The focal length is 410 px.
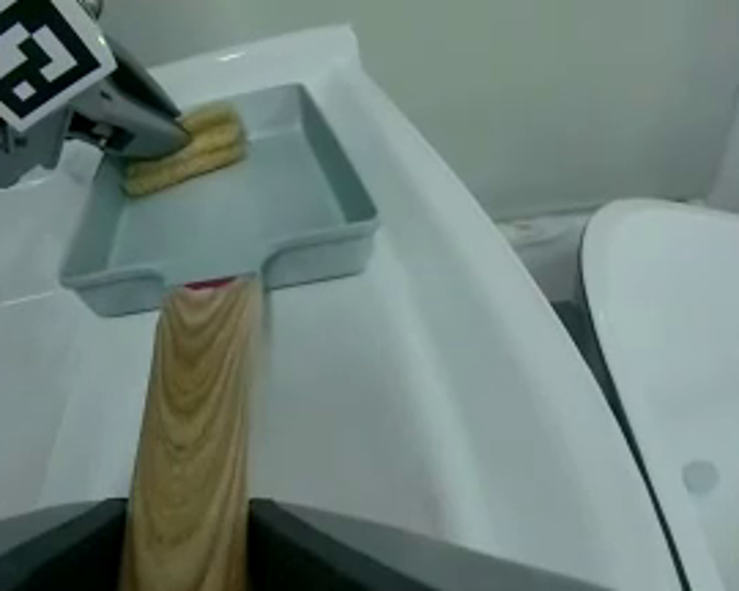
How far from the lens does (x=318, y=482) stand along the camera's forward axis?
14.7 cm

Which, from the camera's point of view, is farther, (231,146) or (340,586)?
(231,146)

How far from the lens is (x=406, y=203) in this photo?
238mm

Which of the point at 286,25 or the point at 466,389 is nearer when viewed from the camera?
the point at 466,389

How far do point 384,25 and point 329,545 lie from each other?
0.59 meters

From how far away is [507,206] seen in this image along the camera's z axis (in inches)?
30.14

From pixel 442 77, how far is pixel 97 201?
51.4 centimetres

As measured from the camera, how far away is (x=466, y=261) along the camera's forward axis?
0.650ft

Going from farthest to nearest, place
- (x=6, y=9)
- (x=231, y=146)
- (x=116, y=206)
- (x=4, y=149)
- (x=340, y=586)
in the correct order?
(x=231, y=146) > (x=116, y=206) > (x=4, y=149) > (x=6, y=9) > (x=340, y=586)

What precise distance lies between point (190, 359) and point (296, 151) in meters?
0.23

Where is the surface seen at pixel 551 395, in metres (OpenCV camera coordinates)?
(0.065, 0.033, 0.151)

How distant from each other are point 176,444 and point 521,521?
0.11 meters

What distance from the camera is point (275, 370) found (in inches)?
7.06

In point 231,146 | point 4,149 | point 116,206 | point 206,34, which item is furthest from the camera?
point 206,34

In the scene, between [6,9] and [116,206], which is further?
[116,206]

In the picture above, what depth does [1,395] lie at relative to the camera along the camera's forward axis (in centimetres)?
27.7

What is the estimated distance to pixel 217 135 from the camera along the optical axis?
11.15 inches

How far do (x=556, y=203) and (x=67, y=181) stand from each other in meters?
0.79

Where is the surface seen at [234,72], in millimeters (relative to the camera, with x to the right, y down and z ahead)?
(-121, -229, 377)

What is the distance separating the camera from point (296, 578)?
7.8 cm

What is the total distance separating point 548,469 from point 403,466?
0.05 meters

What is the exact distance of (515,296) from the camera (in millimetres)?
182

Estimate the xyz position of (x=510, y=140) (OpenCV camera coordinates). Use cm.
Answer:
(23.2, -23.7, 67.8)
